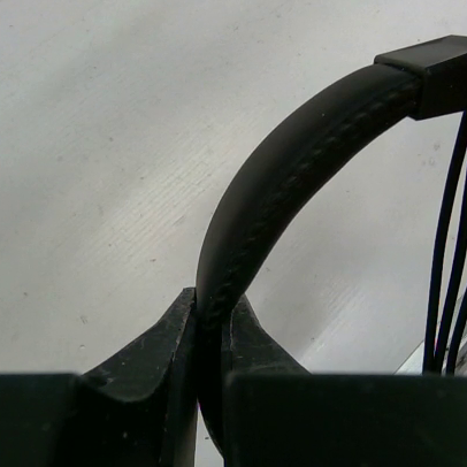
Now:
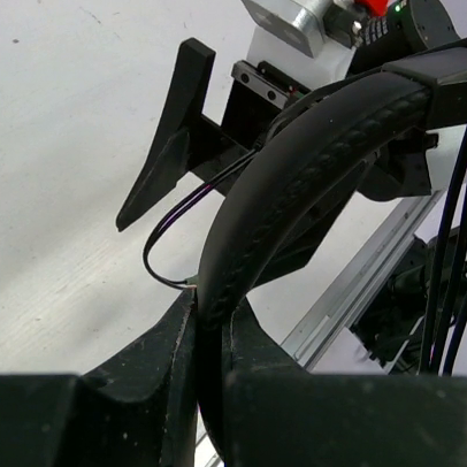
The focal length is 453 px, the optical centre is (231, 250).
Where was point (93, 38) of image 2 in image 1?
out of view
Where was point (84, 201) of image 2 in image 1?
[201, 97]
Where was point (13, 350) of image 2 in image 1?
[126, 299]
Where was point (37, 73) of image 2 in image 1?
out of view
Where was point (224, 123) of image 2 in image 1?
out of view
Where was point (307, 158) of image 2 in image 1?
moved
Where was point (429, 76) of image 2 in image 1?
moved
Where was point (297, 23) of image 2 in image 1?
out of view
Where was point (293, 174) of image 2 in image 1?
moved
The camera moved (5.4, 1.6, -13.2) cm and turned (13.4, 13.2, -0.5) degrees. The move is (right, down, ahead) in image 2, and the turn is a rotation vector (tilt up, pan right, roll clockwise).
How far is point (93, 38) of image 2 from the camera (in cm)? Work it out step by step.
Same point in image 1: out of view, so can't triangulate
Estimated depth ≈ 57.7 cm
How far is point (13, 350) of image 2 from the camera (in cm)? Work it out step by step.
Same point in image 1: (126, 299)
Lens distortion: small
With the camera's turn undone = (126, 299) rotated by (-13.4, -13.2, 0.5) degrees = (-4, 420)
Shift in y = 420 - 350 = 70 px
Pixels from centre = 420 - 250 = 170 px
Depth = (focal length · move down - pixels from centre · move ahead) / shift = (453 · 1.6 - 170 · (-13.2)) / 70 = (724.8 - (-2244)) / 70 = 2968.8 / 70 = 42.4 cm
